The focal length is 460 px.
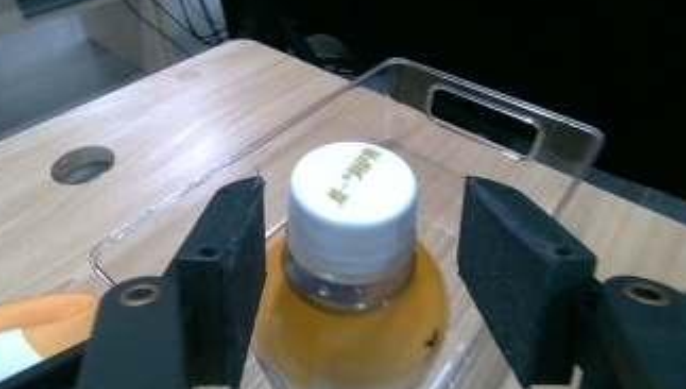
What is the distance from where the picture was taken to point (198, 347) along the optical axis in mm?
73

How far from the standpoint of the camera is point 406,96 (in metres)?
0.373

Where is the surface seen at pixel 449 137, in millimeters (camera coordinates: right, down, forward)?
(90, -49, 399)

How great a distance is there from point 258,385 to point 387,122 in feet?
0.804

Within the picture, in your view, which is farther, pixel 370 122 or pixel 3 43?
pixel 3 43

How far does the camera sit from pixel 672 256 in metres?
0.322

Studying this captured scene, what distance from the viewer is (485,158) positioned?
1.238 ft

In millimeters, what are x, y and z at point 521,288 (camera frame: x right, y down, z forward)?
(30, 16, 80)

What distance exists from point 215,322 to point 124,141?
36.7 cm

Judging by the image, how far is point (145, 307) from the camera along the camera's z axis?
0.062 metres

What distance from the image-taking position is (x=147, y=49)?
1.560 m

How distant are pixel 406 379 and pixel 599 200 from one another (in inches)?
12.11

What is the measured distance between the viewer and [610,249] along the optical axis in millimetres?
323

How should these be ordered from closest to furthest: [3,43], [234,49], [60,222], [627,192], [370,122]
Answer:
[60,222] → [370,122] → [234,49] → [627,192] → [3,43]

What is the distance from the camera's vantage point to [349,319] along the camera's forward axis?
3.87 inches

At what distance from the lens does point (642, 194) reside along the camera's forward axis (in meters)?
1.217

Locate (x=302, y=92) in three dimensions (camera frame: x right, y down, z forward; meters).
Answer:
(-0.041, -0.102, 0.456)

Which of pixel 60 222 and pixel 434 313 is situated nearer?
pixel 434 313

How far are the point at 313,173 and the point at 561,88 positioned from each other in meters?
1.252

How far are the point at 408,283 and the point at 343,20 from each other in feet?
4.907

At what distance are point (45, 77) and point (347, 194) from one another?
74.23 inches

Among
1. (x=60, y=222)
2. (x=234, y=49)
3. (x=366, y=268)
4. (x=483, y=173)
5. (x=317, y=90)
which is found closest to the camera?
(x=366, y=268)

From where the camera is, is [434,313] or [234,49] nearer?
[434,313]
